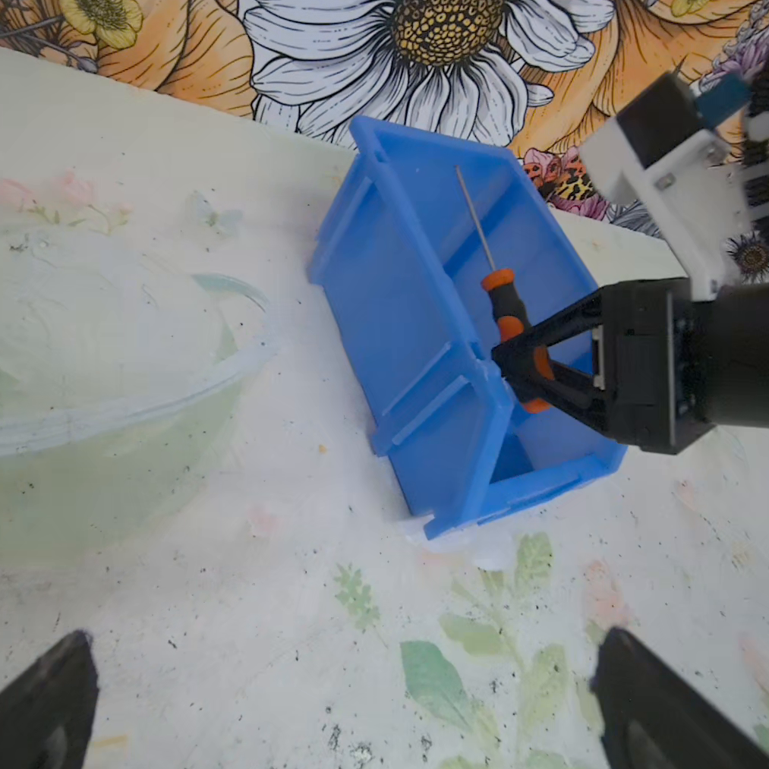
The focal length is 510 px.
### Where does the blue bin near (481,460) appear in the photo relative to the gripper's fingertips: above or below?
In the photo, the blue bin near (481,460) is above the gripper's fingertips.

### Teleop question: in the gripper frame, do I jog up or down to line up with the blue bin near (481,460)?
It's down.

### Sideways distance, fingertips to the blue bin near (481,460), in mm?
Best guess: 69 millimetres to the right.

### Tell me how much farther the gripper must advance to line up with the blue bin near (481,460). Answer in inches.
That'd be 5.9 inches.

